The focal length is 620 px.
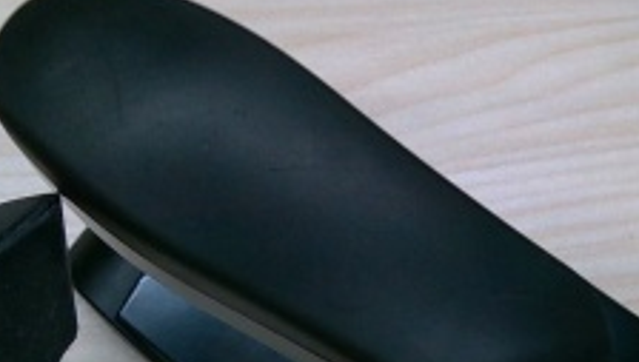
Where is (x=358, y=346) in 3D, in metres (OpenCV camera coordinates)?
(0.005, 0.022, 0.083)

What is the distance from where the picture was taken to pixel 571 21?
22.8cm

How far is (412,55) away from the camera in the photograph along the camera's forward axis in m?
0.214

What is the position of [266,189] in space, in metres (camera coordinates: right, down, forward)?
(-0.007, 0.001, 0.085)

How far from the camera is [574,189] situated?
199mm

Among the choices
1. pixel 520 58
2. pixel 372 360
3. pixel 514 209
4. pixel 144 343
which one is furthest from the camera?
pixel 520 58

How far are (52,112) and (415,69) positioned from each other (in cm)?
14.6

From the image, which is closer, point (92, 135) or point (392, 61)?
point (92, 135)

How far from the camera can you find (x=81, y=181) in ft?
0.280

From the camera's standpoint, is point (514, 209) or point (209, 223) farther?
point (514, 209)

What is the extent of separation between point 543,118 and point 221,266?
157 millimetres

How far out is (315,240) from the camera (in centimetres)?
8.5

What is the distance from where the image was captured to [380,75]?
20.9 cm

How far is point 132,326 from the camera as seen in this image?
154 millimetres

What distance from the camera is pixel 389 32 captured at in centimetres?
21.7

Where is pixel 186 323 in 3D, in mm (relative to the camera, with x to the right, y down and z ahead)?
(-33, 36, 154)

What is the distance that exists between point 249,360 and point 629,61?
0.172 metres

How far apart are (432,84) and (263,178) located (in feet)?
0.448

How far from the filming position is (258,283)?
8.4 cm

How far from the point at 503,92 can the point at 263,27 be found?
0.276ft

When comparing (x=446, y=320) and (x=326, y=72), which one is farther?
(x=326, y=72)

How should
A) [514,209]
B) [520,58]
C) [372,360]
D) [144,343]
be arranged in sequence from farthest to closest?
[520,58], [514,209], [144,343], [372,360]
